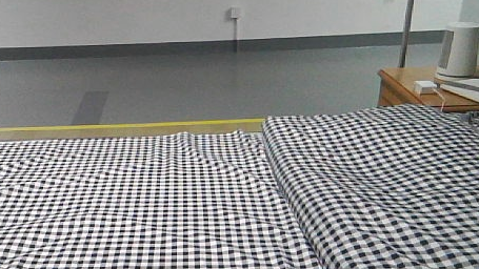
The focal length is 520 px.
If you measured the white cylinder with a tape, what would you get along its longest side?
0.18 m
